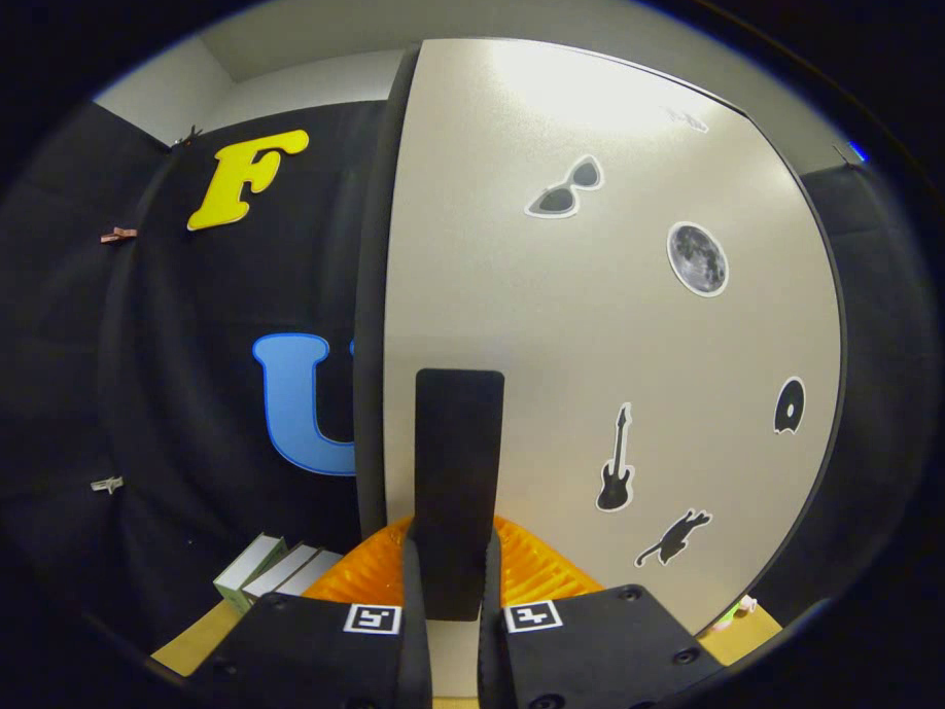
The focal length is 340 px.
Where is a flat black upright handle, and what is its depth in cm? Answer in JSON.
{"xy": [459, 454], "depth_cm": 10.9}
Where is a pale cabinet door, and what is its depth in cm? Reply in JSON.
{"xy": [608, 330], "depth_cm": 13.7}
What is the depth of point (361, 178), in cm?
59.4
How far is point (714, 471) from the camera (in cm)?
14.1
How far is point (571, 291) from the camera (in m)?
0.137
